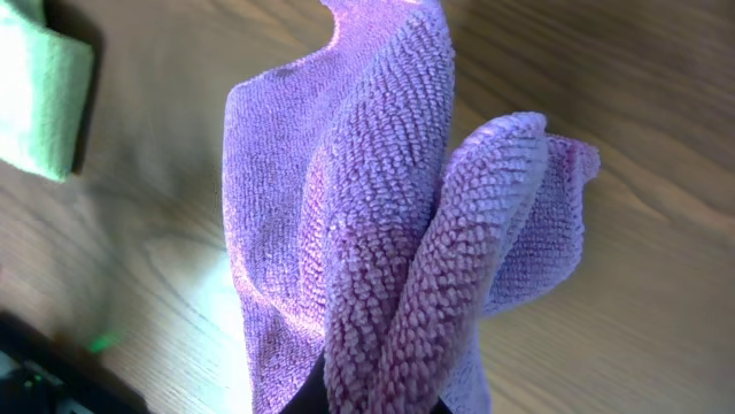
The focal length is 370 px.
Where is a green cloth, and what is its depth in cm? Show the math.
Pixel: (47, 61)
Edge pixels: (47, 28), (47, 177)
Apparent size = 177 - 28 = 149 px
Real size ≈ 12.6 cm
Depth = focal length · real size / apparent size = 370 · 12.6 / 149 = 31.3 cm
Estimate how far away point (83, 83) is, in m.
0.326
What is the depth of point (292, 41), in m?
0.295
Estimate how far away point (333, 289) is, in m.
0.079
